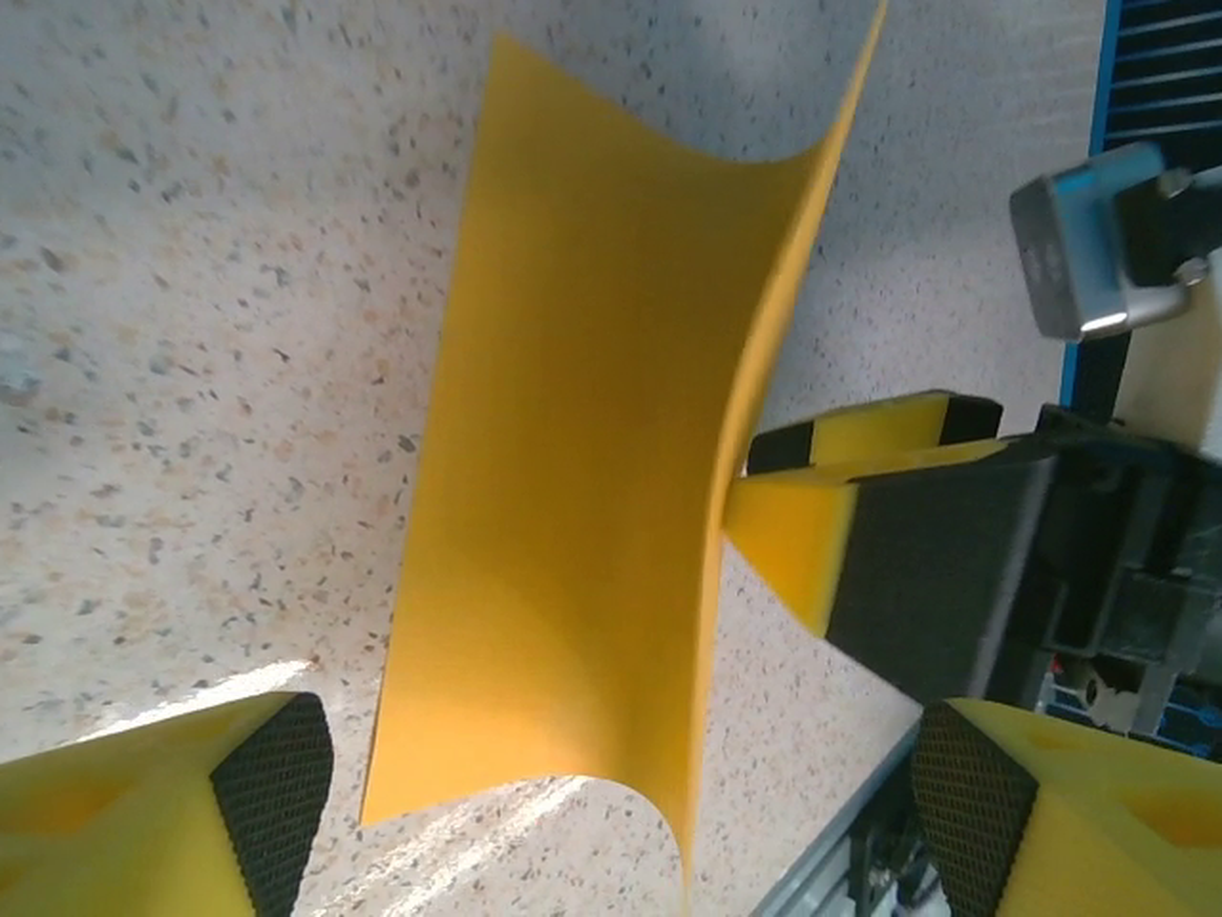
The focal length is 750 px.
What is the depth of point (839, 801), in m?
0.393
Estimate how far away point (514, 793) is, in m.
0.214
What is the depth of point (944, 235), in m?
0.373
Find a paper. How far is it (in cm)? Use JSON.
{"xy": [631, 266], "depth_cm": 21.2}
